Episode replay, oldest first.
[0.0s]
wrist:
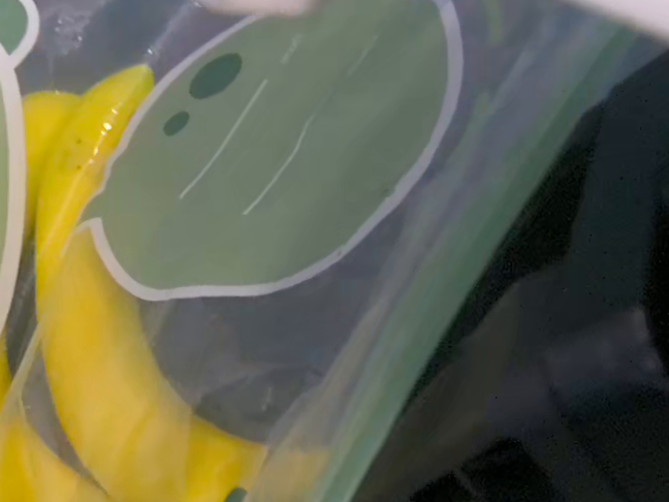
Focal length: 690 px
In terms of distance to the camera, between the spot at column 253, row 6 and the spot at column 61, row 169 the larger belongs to the spot at column 61, row 169.
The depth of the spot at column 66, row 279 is 17.0 cm.
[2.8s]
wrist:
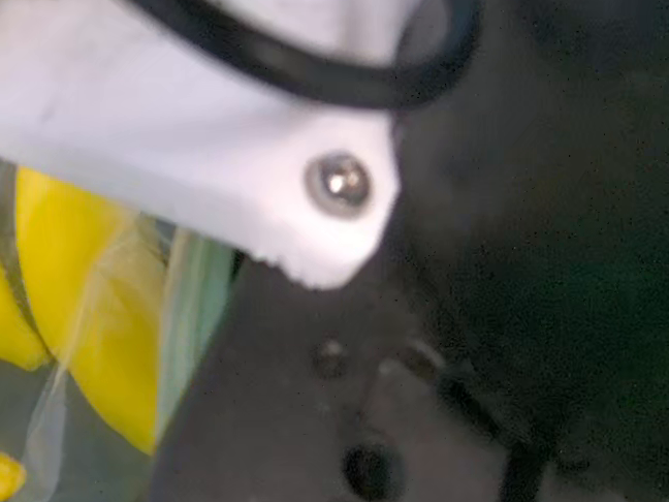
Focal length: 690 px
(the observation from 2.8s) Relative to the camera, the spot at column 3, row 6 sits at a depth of 7.0 cm.
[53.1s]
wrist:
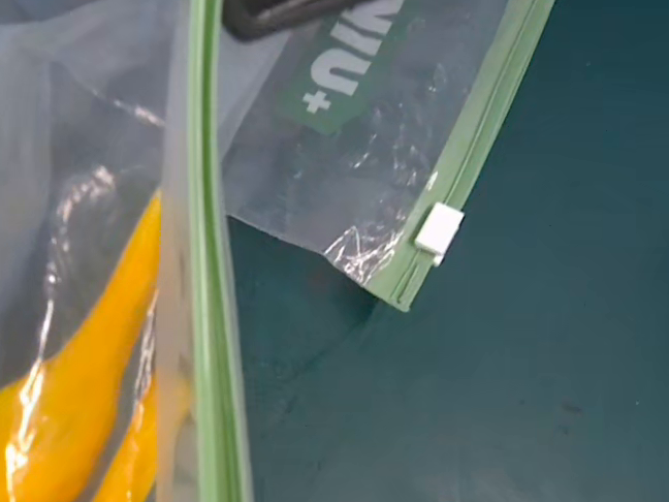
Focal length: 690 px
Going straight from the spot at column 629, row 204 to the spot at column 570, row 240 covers 2.9 cm.
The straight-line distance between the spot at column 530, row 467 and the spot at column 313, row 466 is 6.2 cm.
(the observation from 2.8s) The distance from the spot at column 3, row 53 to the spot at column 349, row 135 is 3.6 cm.
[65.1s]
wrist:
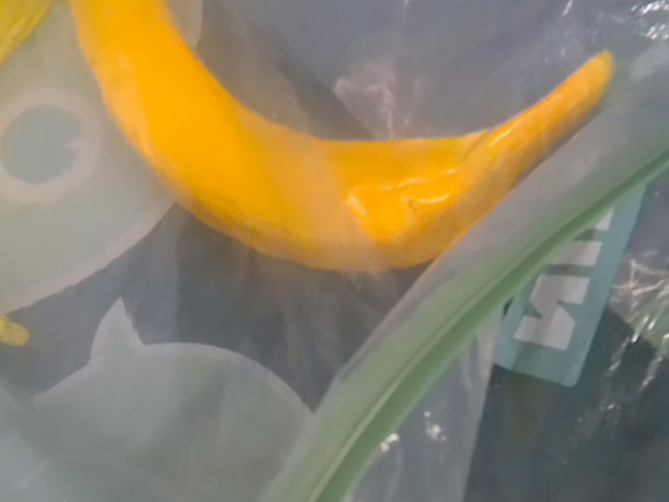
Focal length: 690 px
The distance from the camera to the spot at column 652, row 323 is 17.8 cm.
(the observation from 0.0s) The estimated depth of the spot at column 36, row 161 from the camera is 18.4 cm.
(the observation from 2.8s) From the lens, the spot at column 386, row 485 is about 6.6 cm away.
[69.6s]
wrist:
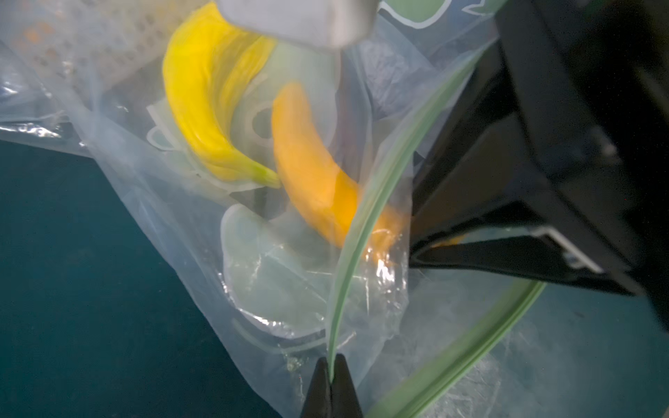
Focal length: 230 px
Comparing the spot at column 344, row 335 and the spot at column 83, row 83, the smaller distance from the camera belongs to the spot at column 344, row 335.
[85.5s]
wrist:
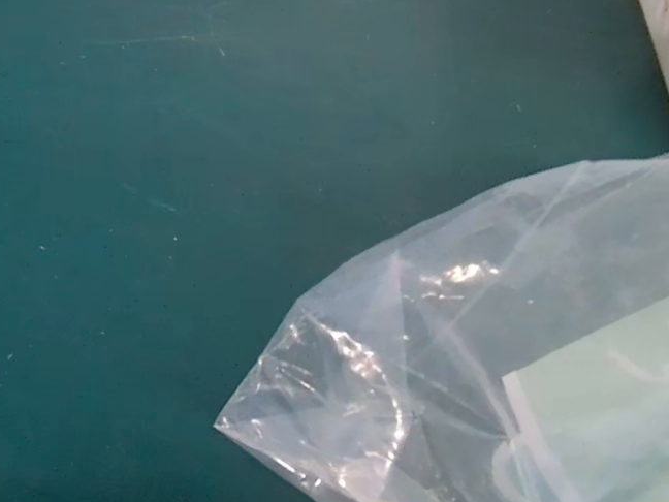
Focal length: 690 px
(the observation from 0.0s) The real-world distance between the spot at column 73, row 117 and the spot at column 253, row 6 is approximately 13.7 cm.
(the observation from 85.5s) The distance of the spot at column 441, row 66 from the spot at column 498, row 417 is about 12.6 cm.
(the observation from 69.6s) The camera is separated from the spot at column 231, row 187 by 16.7 cm.
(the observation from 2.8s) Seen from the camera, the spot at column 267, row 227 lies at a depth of 6.5 cm.
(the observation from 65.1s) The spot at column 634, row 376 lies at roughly 17.5 cm from the camera.
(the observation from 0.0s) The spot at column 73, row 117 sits 19.1 cm from the camera.
